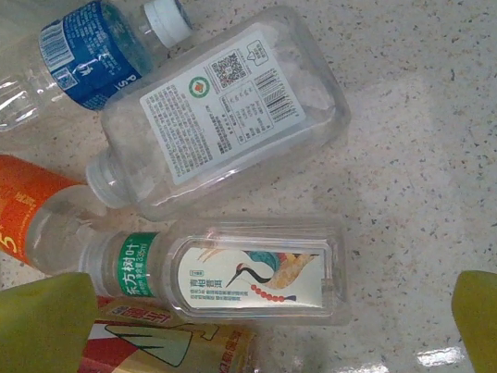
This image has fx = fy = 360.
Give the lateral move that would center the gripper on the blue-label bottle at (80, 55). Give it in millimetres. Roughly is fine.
left: 116 mm
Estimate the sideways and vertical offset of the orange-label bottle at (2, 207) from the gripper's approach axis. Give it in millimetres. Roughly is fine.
left: 159 mm; down: 50 mm
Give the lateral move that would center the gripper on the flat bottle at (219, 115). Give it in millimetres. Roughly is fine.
left: 29 mm
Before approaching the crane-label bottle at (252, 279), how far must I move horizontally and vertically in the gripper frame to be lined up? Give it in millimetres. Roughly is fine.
left: 9 mm; down: 67 mm
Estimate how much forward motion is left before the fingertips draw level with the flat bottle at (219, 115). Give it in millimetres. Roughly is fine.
about 130 mm
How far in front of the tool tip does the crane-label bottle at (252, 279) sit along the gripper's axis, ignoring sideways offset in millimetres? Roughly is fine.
about 70 mm
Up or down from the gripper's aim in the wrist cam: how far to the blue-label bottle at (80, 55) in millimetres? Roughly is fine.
up: 30 mm
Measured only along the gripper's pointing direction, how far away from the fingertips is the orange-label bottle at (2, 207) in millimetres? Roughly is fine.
about 108 mm
